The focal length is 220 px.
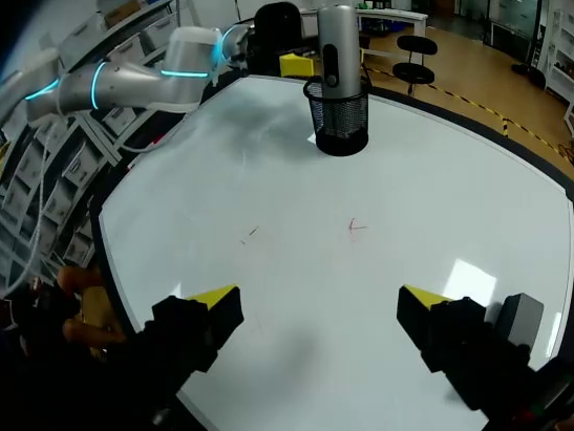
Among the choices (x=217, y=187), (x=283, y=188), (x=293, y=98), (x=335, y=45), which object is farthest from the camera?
(x=293, y=98)

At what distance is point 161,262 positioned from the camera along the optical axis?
0.290m

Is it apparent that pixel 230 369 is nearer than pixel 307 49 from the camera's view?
Yes

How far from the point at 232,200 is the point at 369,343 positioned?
0.251 m

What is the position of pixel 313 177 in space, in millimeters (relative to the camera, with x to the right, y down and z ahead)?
(35, -51, 294)

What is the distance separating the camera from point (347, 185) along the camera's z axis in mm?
273

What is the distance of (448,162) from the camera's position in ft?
0.817

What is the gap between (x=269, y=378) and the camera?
181 mm

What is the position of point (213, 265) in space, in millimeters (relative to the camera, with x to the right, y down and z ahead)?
(-94, 63, 264)

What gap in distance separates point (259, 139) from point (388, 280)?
30.1 cm

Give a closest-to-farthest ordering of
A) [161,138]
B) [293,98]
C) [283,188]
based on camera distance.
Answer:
[283,188] < [293,98] < [161,138]

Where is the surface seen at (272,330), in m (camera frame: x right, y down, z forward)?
(-0.018, 0.119, 0.207)

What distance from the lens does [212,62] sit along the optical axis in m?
0.347

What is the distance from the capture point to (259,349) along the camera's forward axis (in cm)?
19.9

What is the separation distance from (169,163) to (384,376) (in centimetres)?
50.7

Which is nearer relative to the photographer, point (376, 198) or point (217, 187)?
point (376, 198)

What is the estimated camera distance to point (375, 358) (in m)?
0.166

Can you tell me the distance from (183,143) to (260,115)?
0.190 meters

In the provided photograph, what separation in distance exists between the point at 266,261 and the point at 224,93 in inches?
20.00

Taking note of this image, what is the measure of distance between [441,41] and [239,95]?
442.2 centimetres

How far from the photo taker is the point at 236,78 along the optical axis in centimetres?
58.7

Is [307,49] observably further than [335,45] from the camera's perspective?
Yes

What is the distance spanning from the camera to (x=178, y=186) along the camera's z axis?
0.366 m
